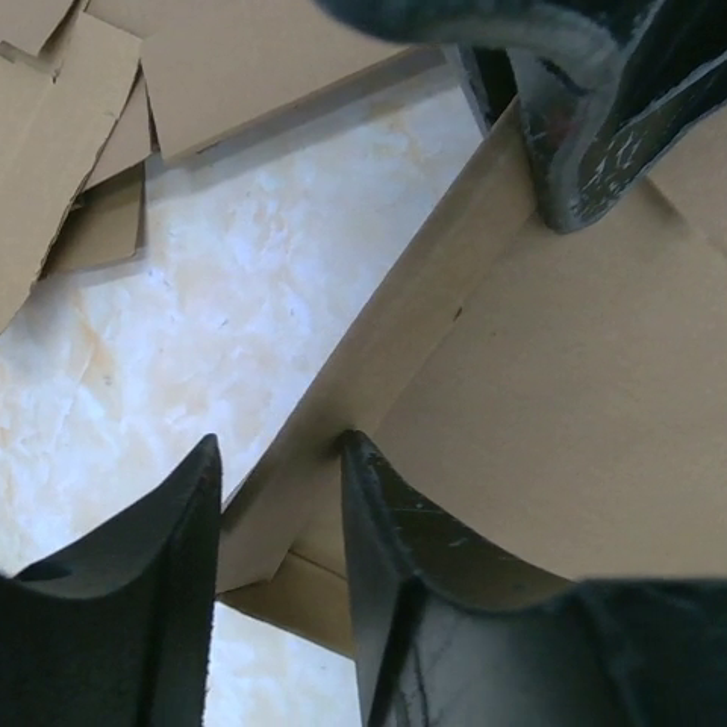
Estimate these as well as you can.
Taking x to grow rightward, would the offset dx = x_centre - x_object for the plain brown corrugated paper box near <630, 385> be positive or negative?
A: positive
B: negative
B
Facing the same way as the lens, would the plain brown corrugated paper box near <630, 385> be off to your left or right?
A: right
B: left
A
